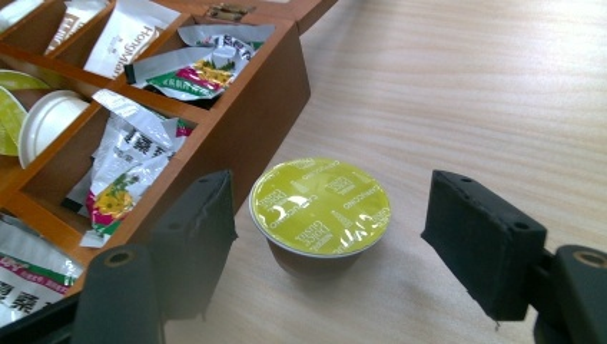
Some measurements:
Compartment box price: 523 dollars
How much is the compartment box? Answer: The compartment box costs 523 dollars.
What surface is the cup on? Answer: A light wood-grain tabletop
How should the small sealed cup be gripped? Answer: Hold it gently by its sides so that it isn't crushed and the lid isn't punctured.
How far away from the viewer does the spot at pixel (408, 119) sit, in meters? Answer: 0.171
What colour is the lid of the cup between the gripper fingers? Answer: The lid is yellow-green with pale printing.
